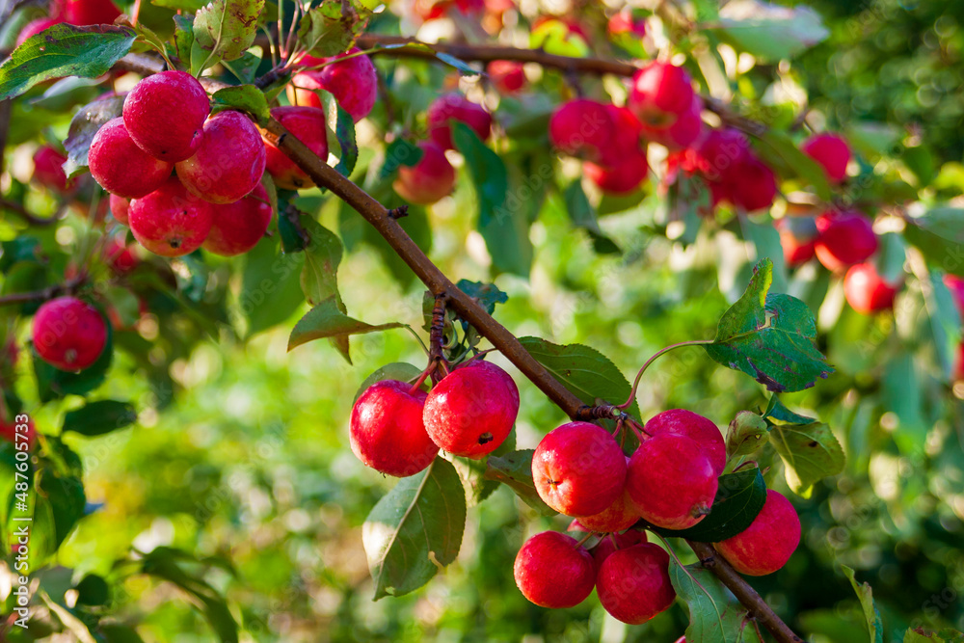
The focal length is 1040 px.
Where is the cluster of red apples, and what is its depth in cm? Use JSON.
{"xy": [630, 499], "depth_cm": 31.4}
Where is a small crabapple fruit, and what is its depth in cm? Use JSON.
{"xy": [471, 410], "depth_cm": 30.6}
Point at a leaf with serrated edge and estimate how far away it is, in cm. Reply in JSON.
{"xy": [415, 529], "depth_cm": 36.8}
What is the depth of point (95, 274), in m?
0.514
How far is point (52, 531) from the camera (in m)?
0.432
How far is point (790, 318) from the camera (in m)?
0.330
